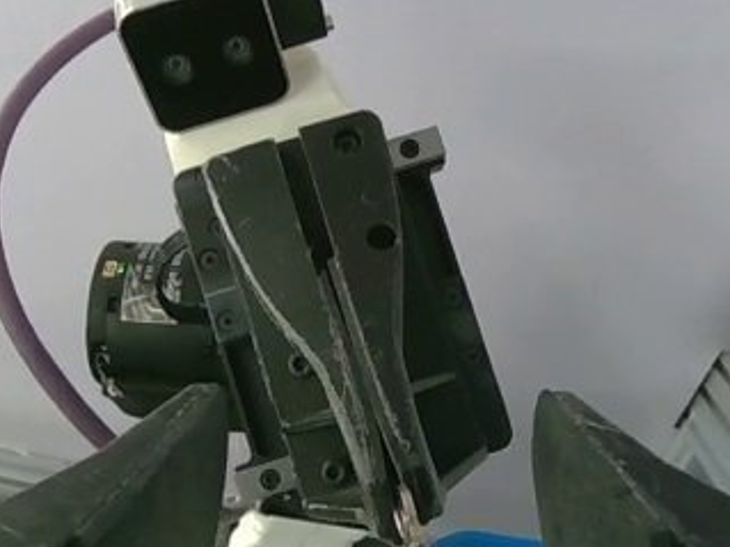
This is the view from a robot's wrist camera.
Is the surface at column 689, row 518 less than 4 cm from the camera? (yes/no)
No.
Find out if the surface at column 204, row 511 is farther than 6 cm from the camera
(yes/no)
Yes.
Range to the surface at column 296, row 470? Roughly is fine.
24 cm.
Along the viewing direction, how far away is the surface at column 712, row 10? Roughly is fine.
66 cm.
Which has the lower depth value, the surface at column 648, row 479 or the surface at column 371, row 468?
The surface at column 648, row 479.
